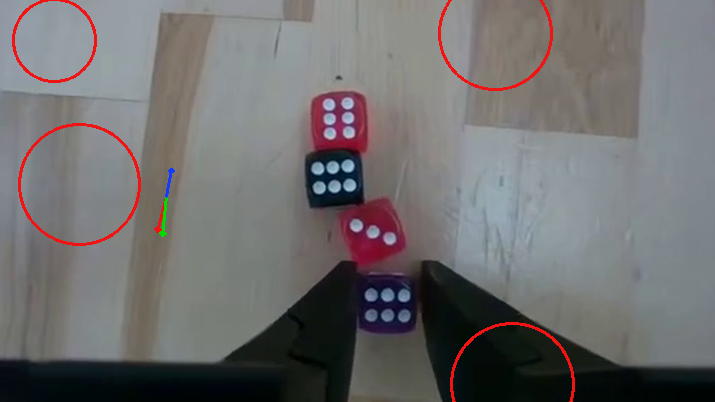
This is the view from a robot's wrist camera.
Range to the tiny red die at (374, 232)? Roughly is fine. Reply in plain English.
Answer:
It's roughly 10 cm from the lens.
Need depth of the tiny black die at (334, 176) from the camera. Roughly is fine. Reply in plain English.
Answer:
I'd say 10 cm.
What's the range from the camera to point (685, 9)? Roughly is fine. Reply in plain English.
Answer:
11 cm.
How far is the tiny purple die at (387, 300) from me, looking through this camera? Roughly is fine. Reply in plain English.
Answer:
It's roughly 10 cm from the lens.
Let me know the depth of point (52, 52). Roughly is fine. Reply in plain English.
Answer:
It's about 12 cm away.
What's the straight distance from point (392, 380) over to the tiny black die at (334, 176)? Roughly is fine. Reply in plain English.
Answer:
Roughly 6 cm.
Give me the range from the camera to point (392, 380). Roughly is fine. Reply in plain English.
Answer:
That's 11 cm.
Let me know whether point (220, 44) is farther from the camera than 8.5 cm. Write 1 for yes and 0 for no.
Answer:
1
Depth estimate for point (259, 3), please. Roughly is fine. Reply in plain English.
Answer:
12 cm from the camera.
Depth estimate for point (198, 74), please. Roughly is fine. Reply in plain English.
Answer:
Roughly 12 cm from the viewpoint.
